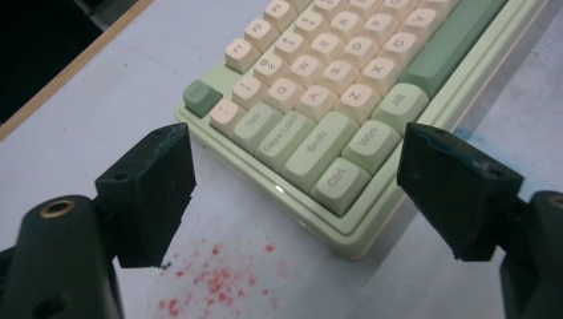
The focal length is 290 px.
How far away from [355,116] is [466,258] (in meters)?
0.078

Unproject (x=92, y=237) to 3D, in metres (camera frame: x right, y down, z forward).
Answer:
(-0.040, 0.016, 0.060)

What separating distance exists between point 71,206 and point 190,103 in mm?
111

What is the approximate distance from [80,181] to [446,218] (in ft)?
0.852

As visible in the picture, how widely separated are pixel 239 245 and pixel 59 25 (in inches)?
63.58

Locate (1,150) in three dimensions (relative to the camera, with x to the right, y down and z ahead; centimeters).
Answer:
(-29.9, -1.0, 30.6)

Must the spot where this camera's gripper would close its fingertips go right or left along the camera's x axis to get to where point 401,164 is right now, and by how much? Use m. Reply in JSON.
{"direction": "right", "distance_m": 0.037}

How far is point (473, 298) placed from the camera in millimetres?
110

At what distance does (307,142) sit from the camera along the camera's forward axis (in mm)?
136

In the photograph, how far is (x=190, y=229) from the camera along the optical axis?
6.78 inches

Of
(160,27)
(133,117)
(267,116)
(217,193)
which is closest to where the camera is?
(267,116)

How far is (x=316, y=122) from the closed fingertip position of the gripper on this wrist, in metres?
0.043

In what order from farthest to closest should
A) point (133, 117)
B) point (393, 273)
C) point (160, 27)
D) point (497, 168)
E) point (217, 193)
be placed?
point (160, 27) > point (133, 117) > point (217, 193) > point (393, 273) > point (497, 168)

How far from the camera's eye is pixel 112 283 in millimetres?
54

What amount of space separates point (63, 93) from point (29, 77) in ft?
4.458

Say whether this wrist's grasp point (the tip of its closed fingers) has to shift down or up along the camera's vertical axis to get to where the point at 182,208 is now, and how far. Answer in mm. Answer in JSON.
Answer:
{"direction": "down", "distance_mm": 20}

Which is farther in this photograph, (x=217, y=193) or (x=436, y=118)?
(x=217, y=193)

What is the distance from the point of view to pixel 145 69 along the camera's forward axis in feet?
0.934

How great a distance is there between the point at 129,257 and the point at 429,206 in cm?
8.7

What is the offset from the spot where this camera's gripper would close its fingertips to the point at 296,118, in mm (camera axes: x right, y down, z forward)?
(3, -16, 37)

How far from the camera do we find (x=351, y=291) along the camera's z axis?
0.126 metres

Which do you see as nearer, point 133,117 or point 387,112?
point 387,112

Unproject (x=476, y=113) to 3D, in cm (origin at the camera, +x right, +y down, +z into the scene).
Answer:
(9.8, -2.3, 14.5)

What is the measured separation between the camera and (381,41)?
15.4 centimetres

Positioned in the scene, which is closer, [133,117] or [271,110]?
[271,110]

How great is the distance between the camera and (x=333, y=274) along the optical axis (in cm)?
13.2

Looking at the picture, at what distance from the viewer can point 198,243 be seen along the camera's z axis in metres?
0.165
